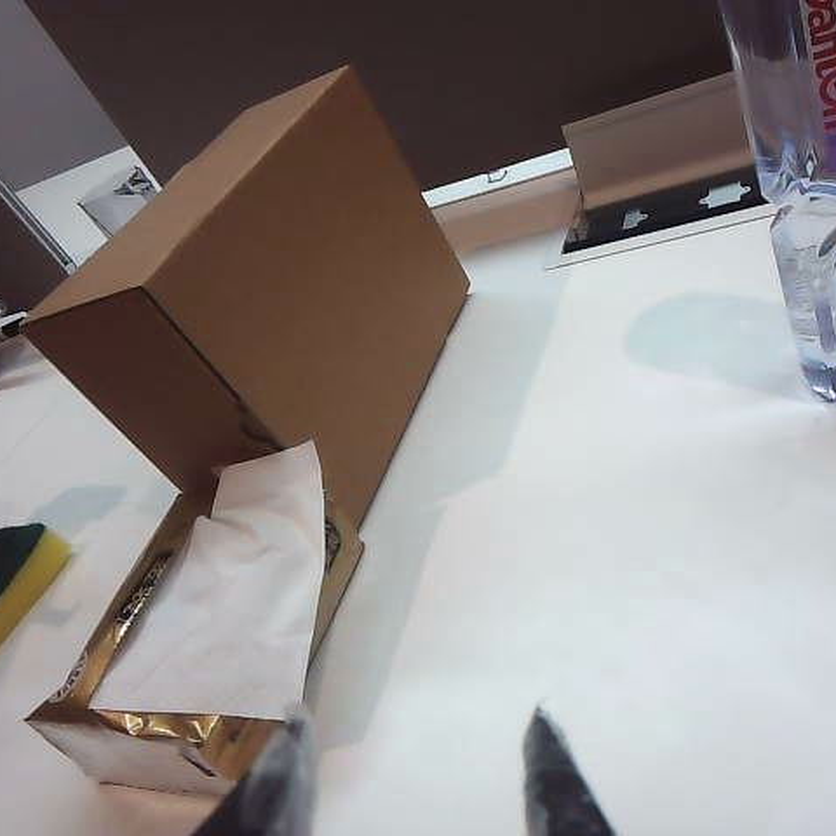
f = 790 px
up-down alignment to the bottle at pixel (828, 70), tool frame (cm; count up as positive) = 4.2
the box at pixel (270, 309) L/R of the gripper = left
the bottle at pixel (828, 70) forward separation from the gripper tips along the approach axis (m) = 0.223
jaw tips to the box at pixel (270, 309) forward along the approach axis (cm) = 30.1
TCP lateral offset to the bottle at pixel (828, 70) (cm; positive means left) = -11.3
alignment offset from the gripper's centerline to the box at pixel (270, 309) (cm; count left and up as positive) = 11.1, -8.0
